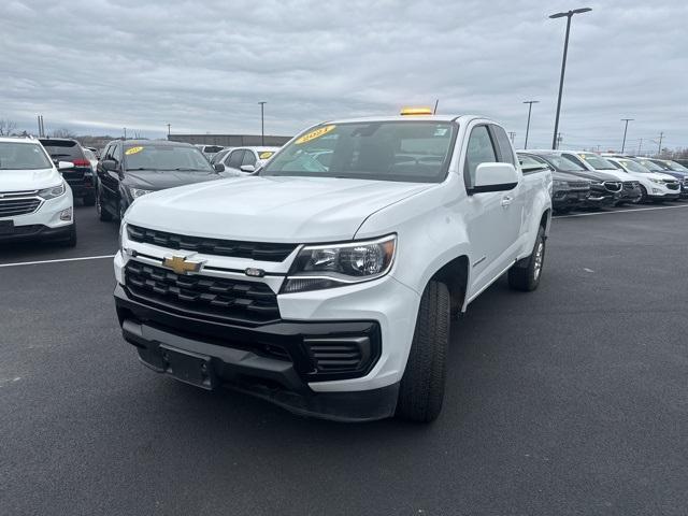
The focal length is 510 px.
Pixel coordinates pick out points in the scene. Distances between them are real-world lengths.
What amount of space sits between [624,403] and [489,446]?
1.09 meters

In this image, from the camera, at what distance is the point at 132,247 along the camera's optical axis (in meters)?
2.77

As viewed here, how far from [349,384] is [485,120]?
2844 mm

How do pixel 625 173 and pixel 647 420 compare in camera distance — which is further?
pixel 625 173

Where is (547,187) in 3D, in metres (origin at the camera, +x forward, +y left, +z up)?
(5.82, -2.31, 0.80)

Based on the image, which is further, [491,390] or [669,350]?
[669,350]

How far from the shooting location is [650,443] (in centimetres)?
276

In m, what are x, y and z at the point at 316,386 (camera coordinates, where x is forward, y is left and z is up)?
(2.33, 0.12, -0.58)

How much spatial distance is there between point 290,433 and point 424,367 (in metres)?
0.84

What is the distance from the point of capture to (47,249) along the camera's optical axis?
25.1 feet

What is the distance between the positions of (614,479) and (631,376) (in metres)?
1.38

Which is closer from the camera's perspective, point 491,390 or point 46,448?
point 46,448

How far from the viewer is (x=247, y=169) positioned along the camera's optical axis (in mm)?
5371

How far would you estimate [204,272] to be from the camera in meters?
2.39

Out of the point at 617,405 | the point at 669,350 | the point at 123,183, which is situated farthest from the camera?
the point at 123,183

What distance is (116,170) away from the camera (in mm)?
8711

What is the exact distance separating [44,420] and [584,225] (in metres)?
11.6

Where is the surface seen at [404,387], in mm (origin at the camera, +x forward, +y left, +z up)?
(2682, -318, -678)

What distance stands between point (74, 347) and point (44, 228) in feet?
12.6

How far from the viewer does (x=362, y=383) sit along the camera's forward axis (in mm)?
2330

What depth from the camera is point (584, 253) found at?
27.1 feet

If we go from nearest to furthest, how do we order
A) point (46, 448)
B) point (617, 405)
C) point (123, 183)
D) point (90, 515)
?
point (90, 515) < point (46, 448) < point (617, 405) < point (123, 183)

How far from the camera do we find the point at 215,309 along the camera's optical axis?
2.43 meters
